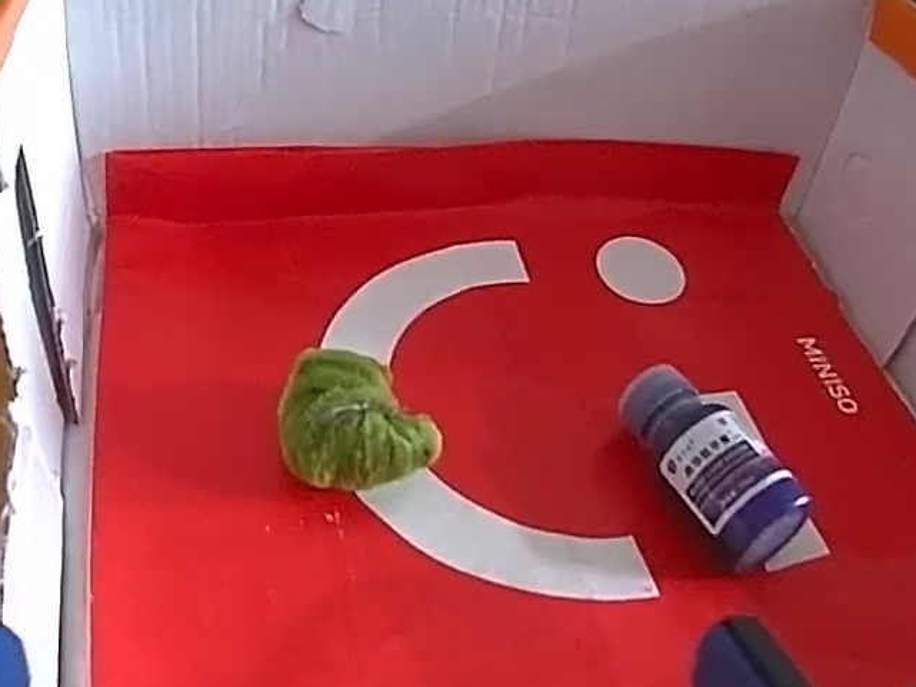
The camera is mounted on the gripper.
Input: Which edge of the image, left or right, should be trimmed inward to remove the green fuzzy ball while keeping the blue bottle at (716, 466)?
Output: left
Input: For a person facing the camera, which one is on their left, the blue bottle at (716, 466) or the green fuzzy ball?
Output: the blue bottle
